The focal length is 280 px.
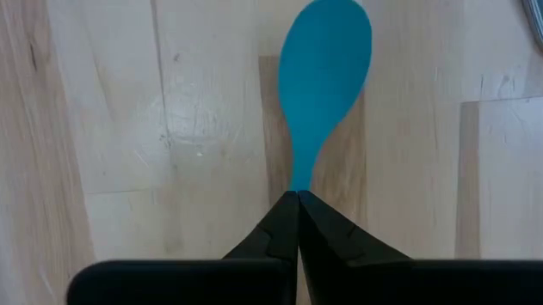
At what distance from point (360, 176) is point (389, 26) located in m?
0.067

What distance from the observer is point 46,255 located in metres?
0.135

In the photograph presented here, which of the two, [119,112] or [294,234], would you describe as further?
[119,112]

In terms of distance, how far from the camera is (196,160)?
12.8 centimetres

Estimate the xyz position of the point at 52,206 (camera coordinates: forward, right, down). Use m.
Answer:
(0.131, -0.104, 0.026)

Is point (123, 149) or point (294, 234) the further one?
point (123, 149)

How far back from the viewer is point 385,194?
13.1cm

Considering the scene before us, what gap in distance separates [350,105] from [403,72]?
0.029 meters

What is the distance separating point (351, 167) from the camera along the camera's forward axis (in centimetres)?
12.9

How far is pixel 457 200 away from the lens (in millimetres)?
131

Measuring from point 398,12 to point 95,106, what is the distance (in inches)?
5.48

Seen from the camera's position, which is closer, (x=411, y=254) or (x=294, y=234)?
(x=294, y=234)

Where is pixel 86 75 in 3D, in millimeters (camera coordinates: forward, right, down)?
(122, -81, -34)

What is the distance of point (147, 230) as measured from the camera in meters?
0.133

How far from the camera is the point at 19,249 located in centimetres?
13.4

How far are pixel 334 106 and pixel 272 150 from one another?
0.033 meters

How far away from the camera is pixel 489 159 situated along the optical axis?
128mm

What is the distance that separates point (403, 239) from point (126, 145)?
138 mm

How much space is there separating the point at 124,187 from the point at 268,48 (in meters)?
0.092

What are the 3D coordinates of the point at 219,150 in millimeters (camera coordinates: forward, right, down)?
(127, -23, -1)

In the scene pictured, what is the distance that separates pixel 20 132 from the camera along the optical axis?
126 millimetres
